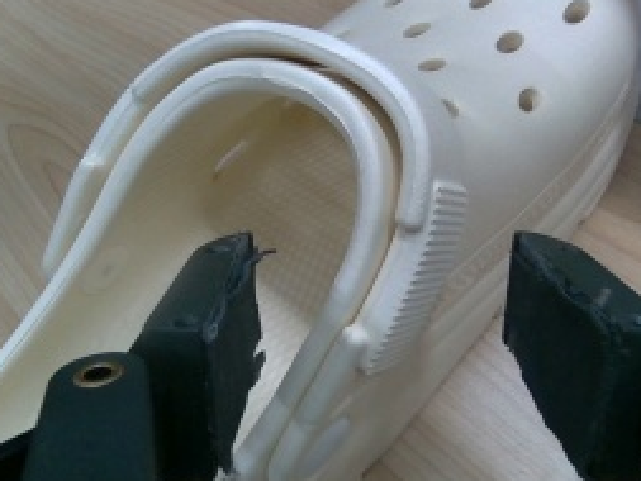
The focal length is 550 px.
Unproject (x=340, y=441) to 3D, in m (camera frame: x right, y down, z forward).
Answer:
(0.005, 0.048, 0.129)

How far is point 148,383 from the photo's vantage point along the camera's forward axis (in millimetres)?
67

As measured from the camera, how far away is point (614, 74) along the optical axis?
0.475 ft

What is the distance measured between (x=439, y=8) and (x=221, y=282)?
114 millimetres

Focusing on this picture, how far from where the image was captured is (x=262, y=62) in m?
0.124

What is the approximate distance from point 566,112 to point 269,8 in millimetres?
188

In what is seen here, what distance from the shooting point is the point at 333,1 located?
0.894ft

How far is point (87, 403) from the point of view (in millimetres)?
64

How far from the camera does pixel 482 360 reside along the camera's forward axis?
0.548 feet

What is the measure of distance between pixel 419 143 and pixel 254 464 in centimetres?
7.5

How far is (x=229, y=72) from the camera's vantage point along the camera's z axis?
0.417ft

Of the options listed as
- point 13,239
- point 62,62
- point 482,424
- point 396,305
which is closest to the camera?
point 396,305

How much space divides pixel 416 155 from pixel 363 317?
0.111 feet

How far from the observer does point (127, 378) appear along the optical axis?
67 mm

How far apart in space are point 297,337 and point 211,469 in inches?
4.33

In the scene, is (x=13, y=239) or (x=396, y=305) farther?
(x=13, y=239)

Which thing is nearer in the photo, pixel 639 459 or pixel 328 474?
pixel 639 459

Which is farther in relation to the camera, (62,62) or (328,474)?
(62,62)

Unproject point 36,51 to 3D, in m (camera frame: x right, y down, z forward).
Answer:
(-0.153, -0.102, 0.303)

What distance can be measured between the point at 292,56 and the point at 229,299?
0.216ft

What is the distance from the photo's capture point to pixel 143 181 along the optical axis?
147 millimetres

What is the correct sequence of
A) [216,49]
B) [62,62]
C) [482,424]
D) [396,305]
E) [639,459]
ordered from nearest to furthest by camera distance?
[639,459]
[396,305]
[216,49]
[482,424]
[62,62]

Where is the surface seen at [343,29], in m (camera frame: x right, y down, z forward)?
(0.007, -0.064, 0.166)
